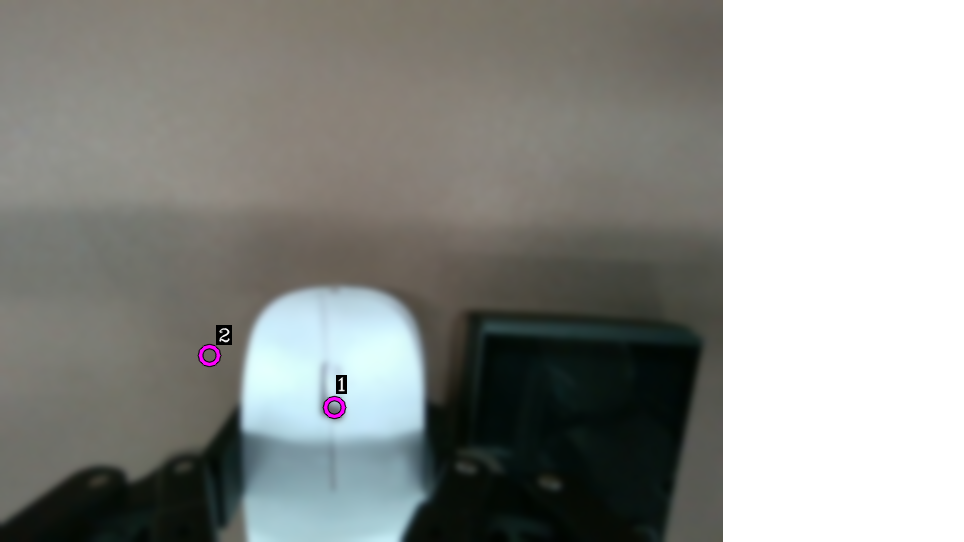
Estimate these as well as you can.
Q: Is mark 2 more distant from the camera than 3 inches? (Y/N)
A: Y
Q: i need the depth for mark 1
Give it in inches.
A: 5.2
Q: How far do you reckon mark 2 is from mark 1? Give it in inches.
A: 1.9
